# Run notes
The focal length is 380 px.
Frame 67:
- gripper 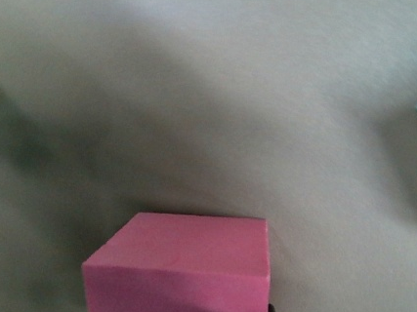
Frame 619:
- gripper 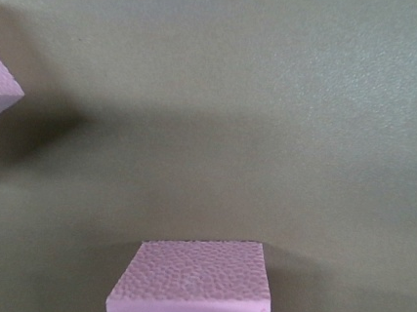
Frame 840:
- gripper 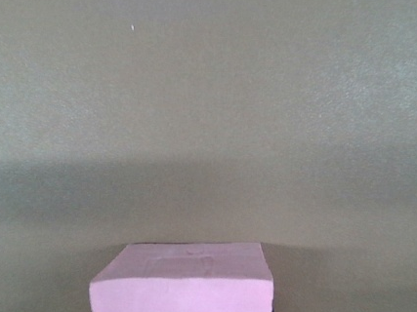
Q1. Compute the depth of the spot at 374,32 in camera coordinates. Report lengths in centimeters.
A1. Approximately 16.9 centimeters.

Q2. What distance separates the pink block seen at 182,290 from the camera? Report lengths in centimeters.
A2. Approximately 11.3 centimeters.

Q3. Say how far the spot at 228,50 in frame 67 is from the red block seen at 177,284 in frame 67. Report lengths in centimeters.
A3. Approximately 9.8 centimeters.

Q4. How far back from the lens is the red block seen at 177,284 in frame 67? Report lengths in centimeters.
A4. Approximately 10.8 centimeters.

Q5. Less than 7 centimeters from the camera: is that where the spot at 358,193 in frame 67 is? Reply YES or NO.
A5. NO.

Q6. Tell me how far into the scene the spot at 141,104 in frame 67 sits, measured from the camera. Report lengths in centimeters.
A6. Approximately 16.9 centimeters.

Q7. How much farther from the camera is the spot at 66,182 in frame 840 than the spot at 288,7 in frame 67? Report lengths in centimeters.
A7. 3.1 centimeters.

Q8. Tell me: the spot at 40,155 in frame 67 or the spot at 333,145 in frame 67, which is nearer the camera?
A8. The spot at 333,145 in frame 67.

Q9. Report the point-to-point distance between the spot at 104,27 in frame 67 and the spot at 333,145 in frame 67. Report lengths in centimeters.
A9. Approximately 11.0 centimeters.

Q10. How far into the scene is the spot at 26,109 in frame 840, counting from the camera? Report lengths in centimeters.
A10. Approximately 18.4 centimeters.

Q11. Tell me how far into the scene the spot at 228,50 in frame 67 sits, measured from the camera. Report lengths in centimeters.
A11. Approximately 15.9 centimeters.

